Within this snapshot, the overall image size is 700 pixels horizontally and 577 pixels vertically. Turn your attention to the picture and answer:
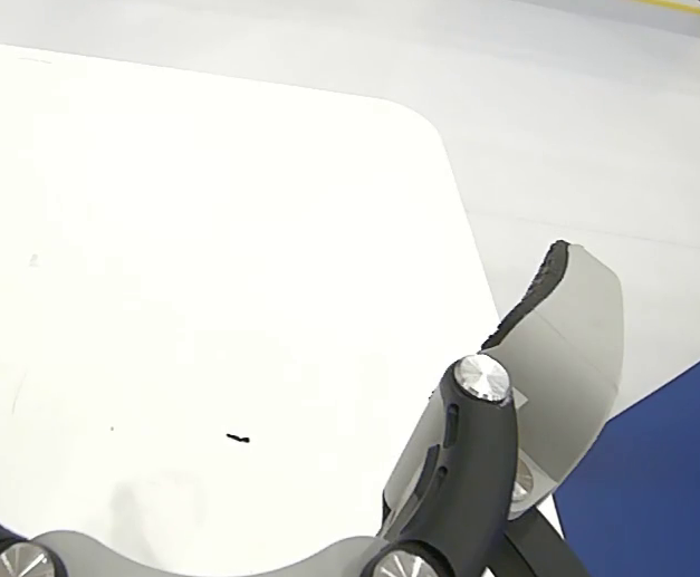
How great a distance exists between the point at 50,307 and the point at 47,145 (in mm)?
143

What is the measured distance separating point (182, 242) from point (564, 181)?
5.048ft

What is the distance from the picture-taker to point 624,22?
2.545 meters

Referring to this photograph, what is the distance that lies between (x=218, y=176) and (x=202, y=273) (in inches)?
3.56

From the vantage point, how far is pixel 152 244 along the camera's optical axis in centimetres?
33.6

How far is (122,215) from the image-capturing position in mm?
343

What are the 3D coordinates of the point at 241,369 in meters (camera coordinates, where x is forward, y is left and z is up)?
(0.307, 0.064, -0.048)

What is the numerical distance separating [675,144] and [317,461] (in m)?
2.108

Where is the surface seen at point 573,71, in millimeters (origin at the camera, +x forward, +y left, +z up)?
(2113, -837, 814)

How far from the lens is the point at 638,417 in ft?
2.744

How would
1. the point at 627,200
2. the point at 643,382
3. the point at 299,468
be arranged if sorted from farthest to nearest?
1. the point at 627,200
2. the point at 643,382
3. the point at 299,468

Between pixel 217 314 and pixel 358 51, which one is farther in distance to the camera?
pixel 358 51

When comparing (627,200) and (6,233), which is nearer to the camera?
(6,233)

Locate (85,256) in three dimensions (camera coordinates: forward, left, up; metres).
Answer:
(0.317, 0.168, 0.018)

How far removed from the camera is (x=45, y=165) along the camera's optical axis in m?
0.347

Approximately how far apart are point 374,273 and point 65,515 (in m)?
0.229

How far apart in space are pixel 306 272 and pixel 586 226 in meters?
1.401

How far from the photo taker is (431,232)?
16.22 inches

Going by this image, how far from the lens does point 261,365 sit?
1.021 feet

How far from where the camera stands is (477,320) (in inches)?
14.79

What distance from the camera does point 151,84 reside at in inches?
16.75

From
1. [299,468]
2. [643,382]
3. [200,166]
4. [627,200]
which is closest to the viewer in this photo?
[299,468]

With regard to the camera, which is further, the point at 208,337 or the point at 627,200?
the point at 627,200
